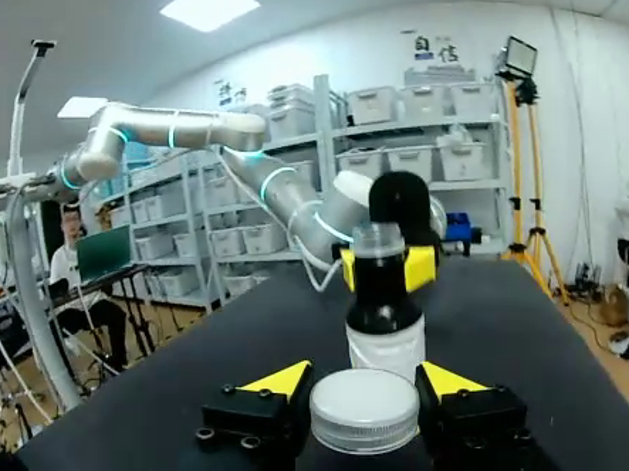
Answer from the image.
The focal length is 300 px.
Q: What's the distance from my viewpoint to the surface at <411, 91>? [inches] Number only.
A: 65.0
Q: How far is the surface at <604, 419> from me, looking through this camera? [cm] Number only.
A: 13.7
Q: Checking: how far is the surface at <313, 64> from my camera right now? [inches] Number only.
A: 90.8
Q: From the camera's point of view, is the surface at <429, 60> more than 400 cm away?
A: Nope.
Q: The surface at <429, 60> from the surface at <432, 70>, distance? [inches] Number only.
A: 3.5
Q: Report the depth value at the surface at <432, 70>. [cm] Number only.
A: 194.4
